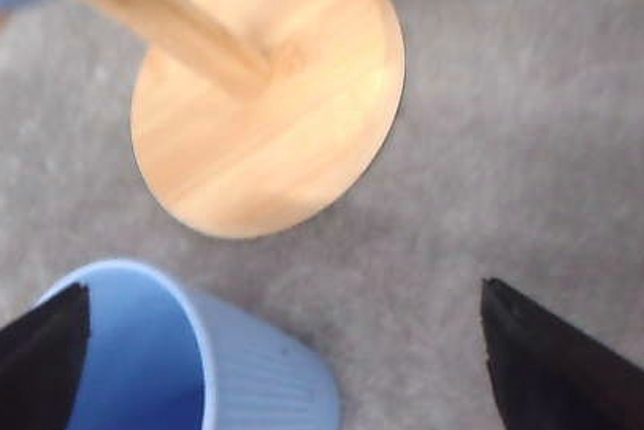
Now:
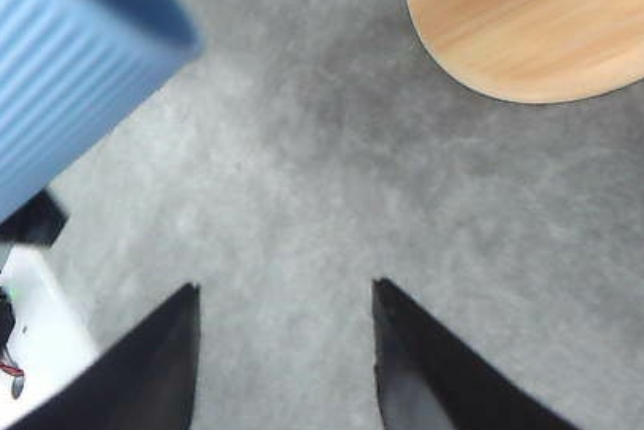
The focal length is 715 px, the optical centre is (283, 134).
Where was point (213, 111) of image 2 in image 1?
out of view
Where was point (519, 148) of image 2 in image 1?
[245, 277]
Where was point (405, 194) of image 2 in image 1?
hidden
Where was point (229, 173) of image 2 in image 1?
out of view
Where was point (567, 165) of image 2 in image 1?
[282, 285]
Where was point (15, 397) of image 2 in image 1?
out of view
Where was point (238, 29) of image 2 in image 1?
out of view
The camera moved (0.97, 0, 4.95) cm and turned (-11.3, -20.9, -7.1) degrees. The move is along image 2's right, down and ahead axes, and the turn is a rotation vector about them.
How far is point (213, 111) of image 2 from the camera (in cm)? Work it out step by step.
Same point in image 1: out of view, so can't triangulate
Depth ≈ 41.7 cm
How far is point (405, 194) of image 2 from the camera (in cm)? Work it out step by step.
Same point in image 1: hidden, so can't triangulate
Depth ≈ 30.0 cm
